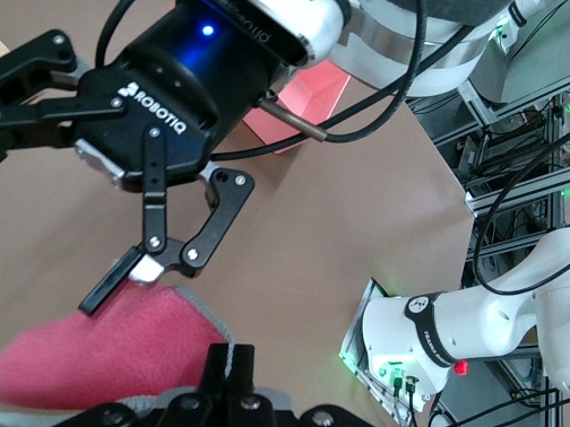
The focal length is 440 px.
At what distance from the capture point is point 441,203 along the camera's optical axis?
1.256 m

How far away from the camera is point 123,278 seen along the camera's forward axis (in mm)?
199

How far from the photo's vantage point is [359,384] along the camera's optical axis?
79.3 centimetres

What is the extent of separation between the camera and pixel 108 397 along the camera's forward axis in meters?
0.176

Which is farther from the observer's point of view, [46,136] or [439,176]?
[439,176]

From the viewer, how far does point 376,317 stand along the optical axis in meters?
0.828

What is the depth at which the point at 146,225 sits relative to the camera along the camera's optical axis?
0.205 m

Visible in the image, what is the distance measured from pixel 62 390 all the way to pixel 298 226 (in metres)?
0.646

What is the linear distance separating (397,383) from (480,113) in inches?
59.85

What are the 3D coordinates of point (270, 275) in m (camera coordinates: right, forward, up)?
(-0.024, 0.726, -0.101)

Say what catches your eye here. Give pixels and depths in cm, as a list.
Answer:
- cloth (108, 354): 17.9 cm

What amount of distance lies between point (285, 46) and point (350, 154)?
0.811 metres

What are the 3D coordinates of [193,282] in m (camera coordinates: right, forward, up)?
(-0.130, 0.620, -0.099)

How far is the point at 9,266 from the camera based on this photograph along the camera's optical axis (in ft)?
1.516

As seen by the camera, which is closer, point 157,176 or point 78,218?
point 157,176

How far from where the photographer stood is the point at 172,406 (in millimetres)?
116

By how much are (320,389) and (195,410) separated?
2.167 ft

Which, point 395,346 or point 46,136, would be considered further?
point 395,346
